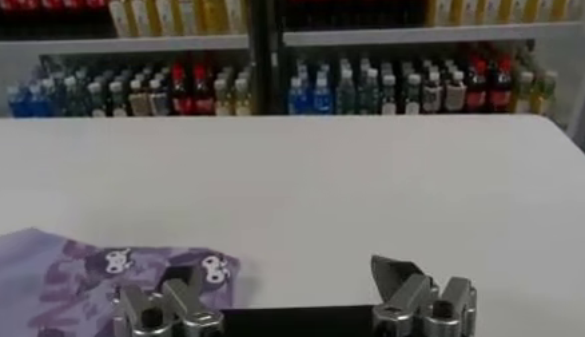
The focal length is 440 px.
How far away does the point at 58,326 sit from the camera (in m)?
0.33

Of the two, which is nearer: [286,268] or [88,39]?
[286,268]

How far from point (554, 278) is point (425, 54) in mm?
1375

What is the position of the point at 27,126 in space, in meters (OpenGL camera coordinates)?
(-0.389, 0.061, -0.658)

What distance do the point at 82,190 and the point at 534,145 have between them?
54.9 centimetres

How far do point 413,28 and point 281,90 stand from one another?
0.45 m

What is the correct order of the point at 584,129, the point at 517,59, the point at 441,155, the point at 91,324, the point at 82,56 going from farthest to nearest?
the point at 82,56, the point at 517,59, the point at 584,129, the point at 441,155, the point at 91,324

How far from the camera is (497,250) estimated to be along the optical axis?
38.9cm

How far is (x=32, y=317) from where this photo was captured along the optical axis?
0.34 metres

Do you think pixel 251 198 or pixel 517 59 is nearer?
pixel 251 198

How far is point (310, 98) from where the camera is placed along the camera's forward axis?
1487 millimetres

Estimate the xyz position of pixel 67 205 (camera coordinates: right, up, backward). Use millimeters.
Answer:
(-243, -40, -479)

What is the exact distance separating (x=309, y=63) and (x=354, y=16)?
0.921 feet

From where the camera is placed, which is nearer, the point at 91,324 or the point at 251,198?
the point at 91,324

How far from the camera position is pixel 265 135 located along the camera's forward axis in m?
0.60

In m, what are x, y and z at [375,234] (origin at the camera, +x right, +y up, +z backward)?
(0.079, -0.063, -0.416)

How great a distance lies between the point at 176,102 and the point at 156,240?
1.17 meters

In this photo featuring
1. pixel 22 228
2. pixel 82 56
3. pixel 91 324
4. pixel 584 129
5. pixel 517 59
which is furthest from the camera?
pixel 82 56

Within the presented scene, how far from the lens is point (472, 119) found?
0.62 m

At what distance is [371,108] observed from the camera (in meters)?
1.48

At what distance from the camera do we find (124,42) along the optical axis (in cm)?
142.0

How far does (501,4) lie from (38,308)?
4.630 feet

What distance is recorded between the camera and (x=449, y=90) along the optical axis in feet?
4.67
